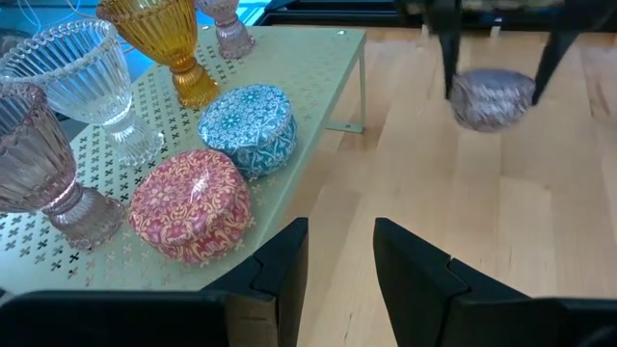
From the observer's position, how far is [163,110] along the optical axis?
288 millimetres

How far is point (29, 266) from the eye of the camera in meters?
0.203

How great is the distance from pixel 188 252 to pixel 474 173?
32.2cm

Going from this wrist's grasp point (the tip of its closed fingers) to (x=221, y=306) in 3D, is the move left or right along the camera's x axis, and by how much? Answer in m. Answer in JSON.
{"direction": "left", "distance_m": 0.020}

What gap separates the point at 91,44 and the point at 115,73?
0.101 ft

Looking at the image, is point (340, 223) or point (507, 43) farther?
point (507, 43)

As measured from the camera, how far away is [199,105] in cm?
28.5

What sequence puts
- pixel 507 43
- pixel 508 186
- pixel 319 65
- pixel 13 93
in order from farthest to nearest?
pixel 507 43
pixel 508 186
pixel 319 65
pixel 13 93

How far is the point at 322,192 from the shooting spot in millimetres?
376

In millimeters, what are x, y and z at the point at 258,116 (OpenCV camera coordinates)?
(-33, -38, 196)

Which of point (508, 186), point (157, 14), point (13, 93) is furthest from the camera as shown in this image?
point (508, 186)

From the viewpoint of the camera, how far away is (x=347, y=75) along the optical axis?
0.936ft

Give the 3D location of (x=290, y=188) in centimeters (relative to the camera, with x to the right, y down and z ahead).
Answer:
(-1.4, 0.8, 21.6)

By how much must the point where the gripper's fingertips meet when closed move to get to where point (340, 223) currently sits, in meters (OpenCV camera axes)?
(0.022, 0.032, 0.236)

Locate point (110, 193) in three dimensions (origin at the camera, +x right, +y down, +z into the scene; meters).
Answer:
(-0.152, 0.012, 0.233)

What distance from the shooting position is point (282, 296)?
6.2 centimetres

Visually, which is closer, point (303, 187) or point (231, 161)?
point (231, 161)

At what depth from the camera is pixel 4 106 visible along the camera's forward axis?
15.9cm

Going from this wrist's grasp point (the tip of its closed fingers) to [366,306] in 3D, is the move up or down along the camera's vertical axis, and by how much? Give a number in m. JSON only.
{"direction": "down", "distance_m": 0.101}

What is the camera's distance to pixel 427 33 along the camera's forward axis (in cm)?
55.0

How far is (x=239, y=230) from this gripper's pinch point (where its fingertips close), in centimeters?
8.5

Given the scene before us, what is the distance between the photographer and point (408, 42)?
21.42 inches

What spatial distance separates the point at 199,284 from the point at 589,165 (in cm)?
41.2

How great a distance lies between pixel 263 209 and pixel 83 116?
0.129m

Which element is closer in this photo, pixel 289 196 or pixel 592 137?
pixel 289 196

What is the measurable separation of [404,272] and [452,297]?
2.1 centimetres

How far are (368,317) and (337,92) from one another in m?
0.203
